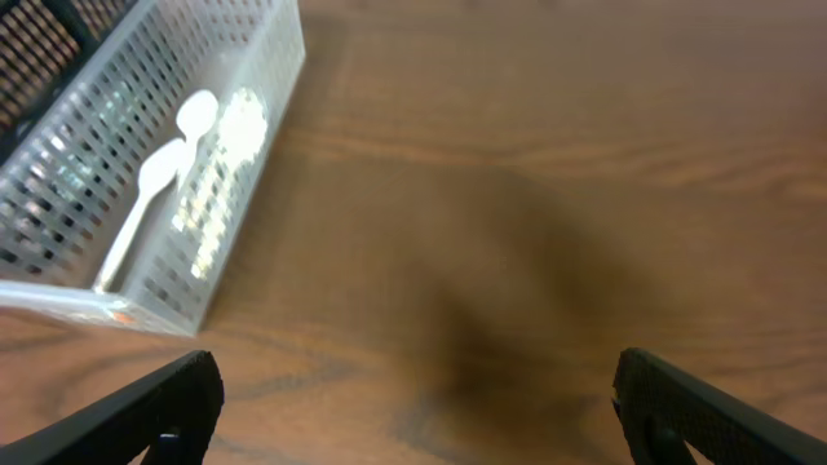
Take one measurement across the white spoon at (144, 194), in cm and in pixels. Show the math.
Real size ≈ 13.2 cm
Edge pixels: (99, 270), (177, 139)
Size in pixels = √((177 − 99)² + (270 − 139)²) = 152 px
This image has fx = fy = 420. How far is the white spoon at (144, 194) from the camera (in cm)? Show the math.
Depth = focal length × real size / size in pixels = 420 × 13.2 / 152 = 36.5 cm
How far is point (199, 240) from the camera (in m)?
0.28
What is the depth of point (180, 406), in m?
0.08
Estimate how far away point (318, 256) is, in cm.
32.5
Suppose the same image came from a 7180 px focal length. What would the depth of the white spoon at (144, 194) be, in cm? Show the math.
Depth = focal length × real size / size in pixels = 7180 × 13.2 / 152 = 623.5 cm
